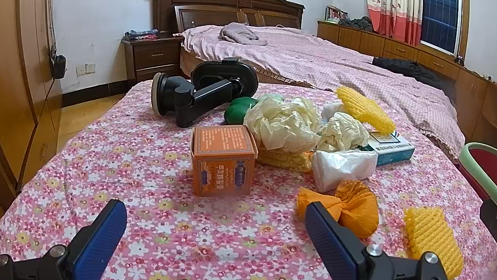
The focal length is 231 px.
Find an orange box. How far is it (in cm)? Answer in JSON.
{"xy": [222, 160], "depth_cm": 17.3}
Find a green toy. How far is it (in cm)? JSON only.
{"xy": [238, 111], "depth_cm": 29.1}
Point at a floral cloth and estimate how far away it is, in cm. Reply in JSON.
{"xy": [151, 227], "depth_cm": 15.8}
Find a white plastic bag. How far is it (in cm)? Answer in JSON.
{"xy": [343, 167], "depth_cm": 18.6}
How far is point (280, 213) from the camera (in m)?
0.172
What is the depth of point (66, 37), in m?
1.501
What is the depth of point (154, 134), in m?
0.273
